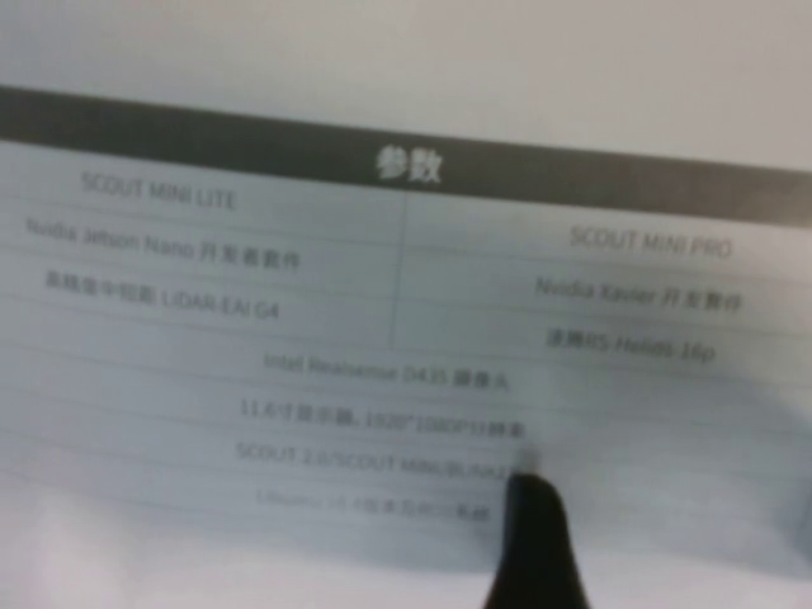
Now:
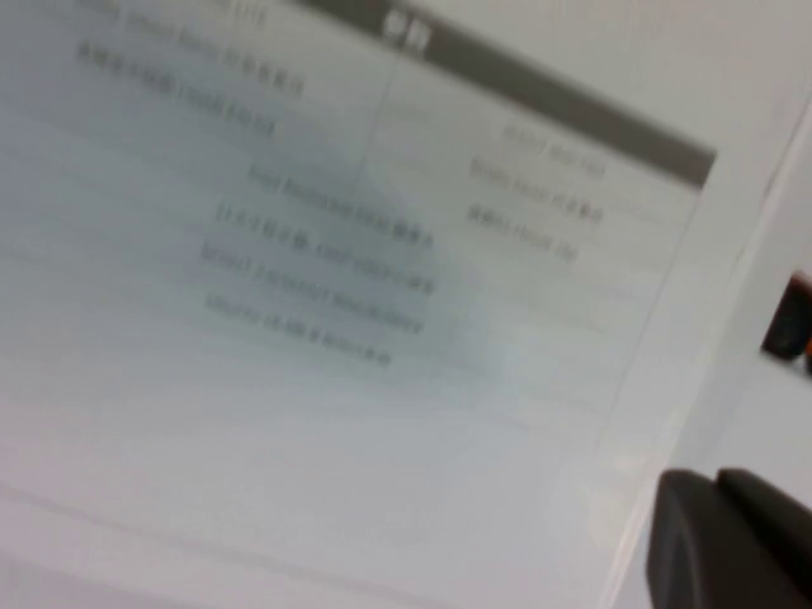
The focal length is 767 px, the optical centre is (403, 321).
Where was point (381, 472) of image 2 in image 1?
hidden
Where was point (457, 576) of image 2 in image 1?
out of view
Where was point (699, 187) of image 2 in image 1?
out of view
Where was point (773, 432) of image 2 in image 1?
out of view
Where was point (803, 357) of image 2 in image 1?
out of view
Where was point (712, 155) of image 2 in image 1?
out of view
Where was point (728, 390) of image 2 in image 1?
out of view
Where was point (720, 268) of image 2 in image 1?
out of view
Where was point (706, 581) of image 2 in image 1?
on the gripper
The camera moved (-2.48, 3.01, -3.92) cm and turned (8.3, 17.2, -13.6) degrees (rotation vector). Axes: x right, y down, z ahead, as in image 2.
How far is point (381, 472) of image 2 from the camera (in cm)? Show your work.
Same point in image 1: hidden, so can't triangulate
Depth ≈ 18.7 cm
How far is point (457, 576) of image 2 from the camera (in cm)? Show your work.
Same point in image 1: out of view, so can't triangulate
Depth ≈ 19.2 cm
